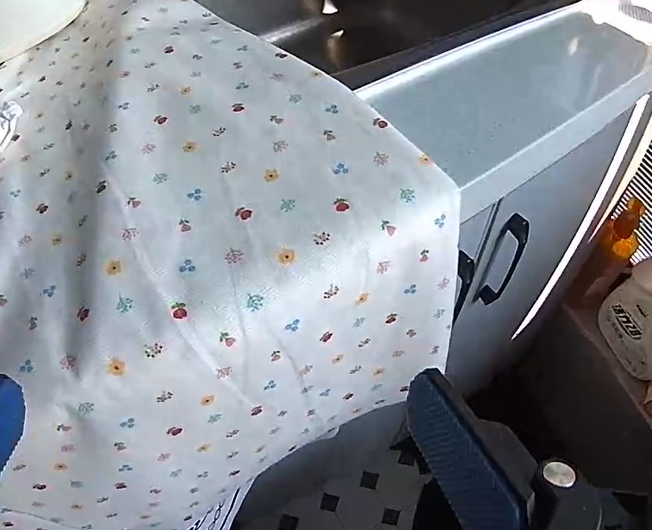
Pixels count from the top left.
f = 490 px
At what distance from the camera does point 230,161 appear? Tell me briefly.

Measured from the camera, point 230,161 is 23.7 cm away.

Is point 472,293 farther from the camera than point 459,99, or is it the other way around? Use a full sentence.

Of point 472,293 and point 459,99, the more distant from the viewpoint is point 472,293.

Given point 522,337 and point 491,213, return the one closer to the camera. Use a full sentence.

When point 522,337 and point 491,213 are compared by distance to the camera, the closer is point 491,213.

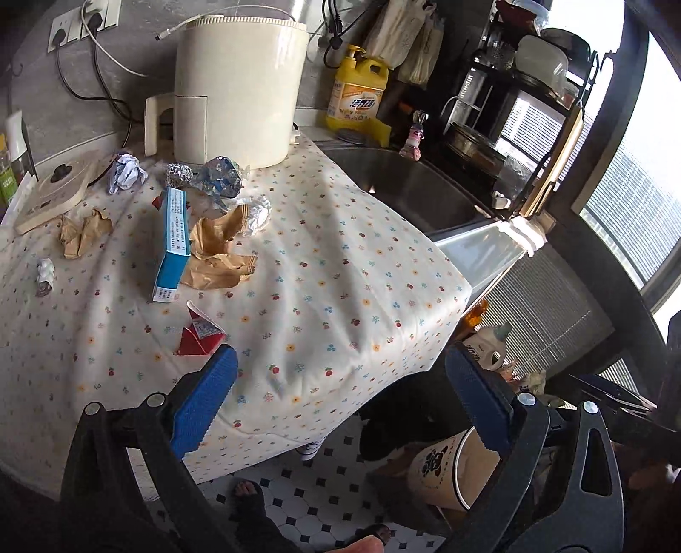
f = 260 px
At what distance from the camera does point 386,482 appear? Tell me briefly.

Measured from the camera, point 386,482 is 79.0 cm away.

Is point 141,300 farther from the camera than point 137,366, or is it the other way around? Use a full sentence.

Of point 141,300 and point 137,366, the more distant from the viewpoint is point 141,300.

Given point 207,112 and point 427,175, return the one closer to the camera. Use a full sentence.

When point 207,112 and point 427,175 are compared by distance to the camera, the closer is point 207,112.

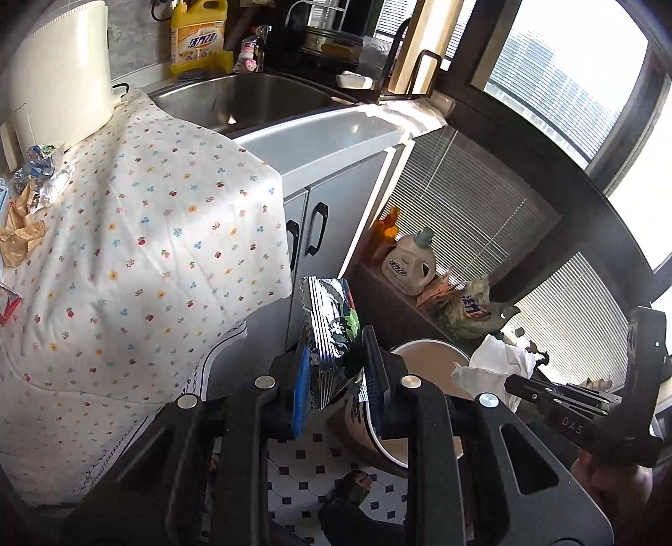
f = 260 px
At what distance from the camera does point 198,210 appear? Tell me briefly.

Measured from the camera, point 198,210 is 18.6 cm away.

Is point 192,433 farther from the camera than point 395,253, or is it the other way around? Use a full sentence.

Of point 192,433 and point 395,253, the more distant from the viewpoint is point 395,253.

Given point 371,171 and point 148,438, return the one closer to the camera. Use a full sentence.

When point 371,171 and point 148,438 are compared by distance to the camera, the closer is point 148,438.

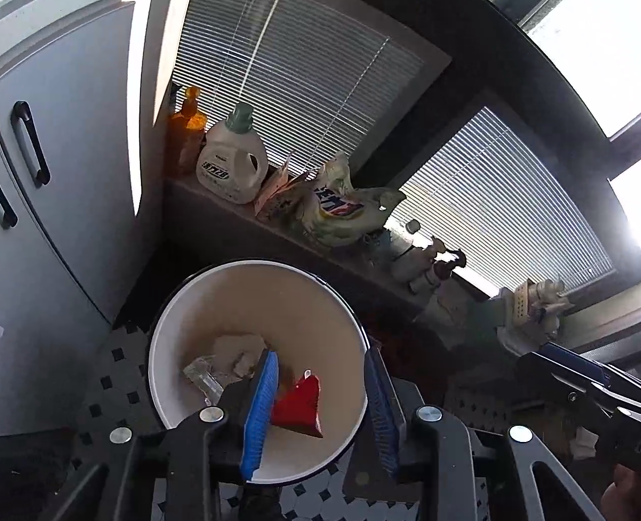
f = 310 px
At what distance from the camera does point 288,302 appear? Tell me briefly.

Measured from the camera, point 288,302 is 40.4 cm away.

Is point 137,245 farther from the camera than point 112,129, or is it the other way around? Use a full sentence.

Of point 137,245 and point 112,129, the more distant from the viewpoint is point 137,245.

Given point 118,229 and point 347,29, return the one closer to the camera. Use a full sentence.

When point 118,229 and point 347,29 are compared by distance to the camera, the closer is point 347,29.

